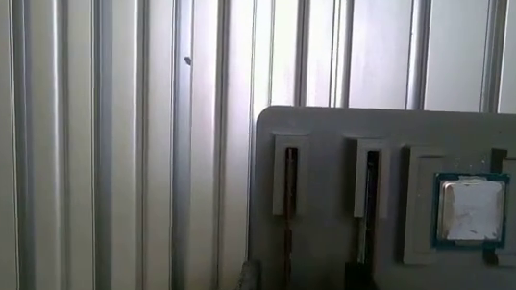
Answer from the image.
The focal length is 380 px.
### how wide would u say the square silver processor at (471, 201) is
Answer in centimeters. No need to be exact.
3cm.

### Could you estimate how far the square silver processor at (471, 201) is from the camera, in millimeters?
179mm.

